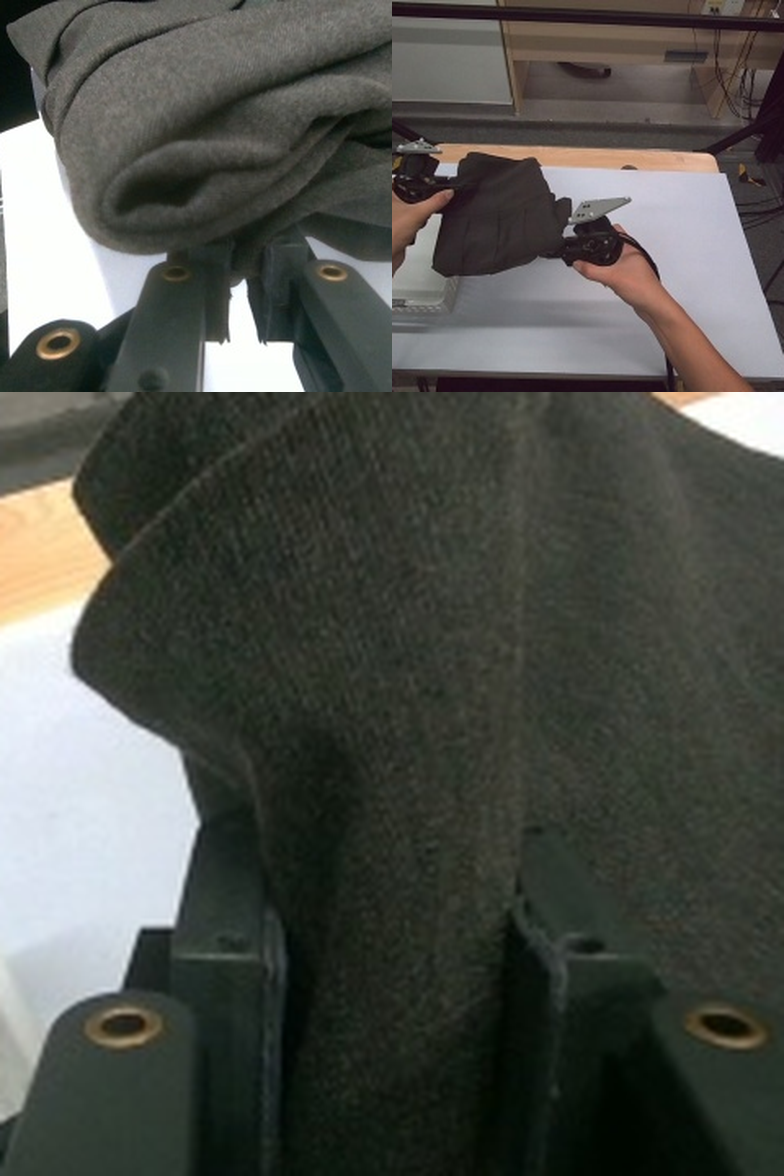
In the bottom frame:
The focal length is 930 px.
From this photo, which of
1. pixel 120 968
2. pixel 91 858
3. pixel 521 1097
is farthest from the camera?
pixel 91 858

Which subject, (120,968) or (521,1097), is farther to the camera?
(120,968)

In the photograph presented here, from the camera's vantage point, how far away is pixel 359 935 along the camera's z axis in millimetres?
83

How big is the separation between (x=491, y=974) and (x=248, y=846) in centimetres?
2.9

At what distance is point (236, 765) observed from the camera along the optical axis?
0.296ft

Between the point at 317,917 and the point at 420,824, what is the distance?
0.013 meters

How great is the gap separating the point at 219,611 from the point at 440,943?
0.121 feet

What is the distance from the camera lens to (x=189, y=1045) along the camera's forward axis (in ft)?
0.223

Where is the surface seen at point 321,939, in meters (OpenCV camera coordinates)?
(-0.007, 0.014, 0.085)

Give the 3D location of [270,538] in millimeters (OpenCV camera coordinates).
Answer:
(-11, -22, 84)

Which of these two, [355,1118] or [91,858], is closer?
[355,1118]

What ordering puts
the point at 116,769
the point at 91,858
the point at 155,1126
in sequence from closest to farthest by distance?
1. the point at 155,1126
2. the point at 91,858
3. the point at 116,769

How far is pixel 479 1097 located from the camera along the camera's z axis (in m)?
0.085

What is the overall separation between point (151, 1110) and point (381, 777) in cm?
3.6

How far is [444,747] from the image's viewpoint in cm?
8.4

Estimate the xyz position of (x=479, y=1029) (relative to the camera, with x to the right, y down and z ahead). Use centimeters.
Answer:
(0.8, 2.2, 8.5)

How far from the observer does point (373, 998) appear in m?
0.082

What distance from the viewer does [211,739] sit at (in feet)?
0.297

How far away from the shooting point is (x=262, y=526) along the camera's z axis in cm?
8.4

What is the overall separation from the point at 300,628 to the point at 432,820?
2.1cm

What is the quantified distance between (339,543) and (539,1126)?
53 mm

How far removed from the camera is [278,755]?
86 millimetres

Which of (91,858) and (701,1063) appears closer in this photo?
(701,1063)
